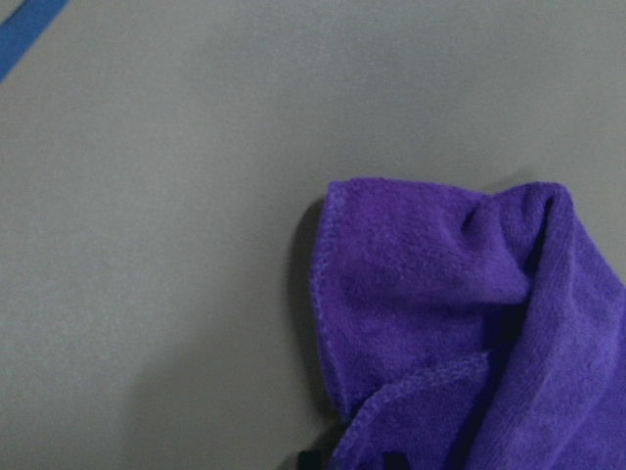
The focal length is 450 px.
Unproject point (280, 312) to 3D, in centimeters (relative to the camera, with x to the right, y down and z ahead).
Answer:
(-1.1, 2.7, 15.3)

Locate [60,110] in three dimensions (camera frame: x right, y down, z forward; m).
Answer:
(-0.074, -0.036, 0.132)

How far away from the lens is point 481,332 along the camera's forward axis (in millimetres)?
158

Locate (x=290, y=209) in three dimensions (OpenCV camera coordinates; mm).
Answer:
(-8, -8, 152)

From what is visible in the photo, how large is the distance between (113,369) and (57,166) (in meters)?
0.06

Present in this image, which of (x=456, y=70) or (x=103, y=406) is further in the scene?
(x=456, y=70)

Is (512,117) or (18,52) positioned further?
(512,117)

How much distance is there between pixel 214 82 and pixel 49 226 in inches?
2.60

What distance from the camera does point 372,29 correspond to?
15.7 cm

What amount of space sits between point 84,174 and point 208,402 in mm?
81

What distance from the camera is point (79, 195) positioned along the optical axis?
5.31 inches

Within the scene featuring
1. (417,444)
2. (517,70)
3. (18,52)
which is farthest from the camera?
(517,70)

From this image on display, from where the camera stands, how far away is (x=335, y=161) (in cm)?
15.6

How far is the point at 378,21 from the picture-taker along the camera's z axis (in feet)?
0.52

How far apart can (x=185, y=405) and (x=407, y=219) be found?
0.303 feet

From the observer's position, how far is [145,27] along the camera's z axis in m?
0.14

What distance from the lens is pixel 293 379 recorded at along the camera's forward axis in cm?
15.5

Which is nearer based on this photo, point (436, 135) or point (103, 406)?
point (103, 406)

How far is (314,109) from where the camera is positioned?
153 mm

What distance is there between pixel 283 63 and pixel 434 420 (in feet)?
0.42

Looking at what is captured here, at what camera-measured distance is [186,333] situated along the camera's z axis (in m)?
0.14

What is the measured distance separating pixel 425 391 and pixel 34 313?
0.12m

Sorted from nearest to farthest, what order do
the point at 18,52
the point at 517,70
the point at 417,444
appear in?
the point at 18,52, the point at 417,444, the point at 517,70
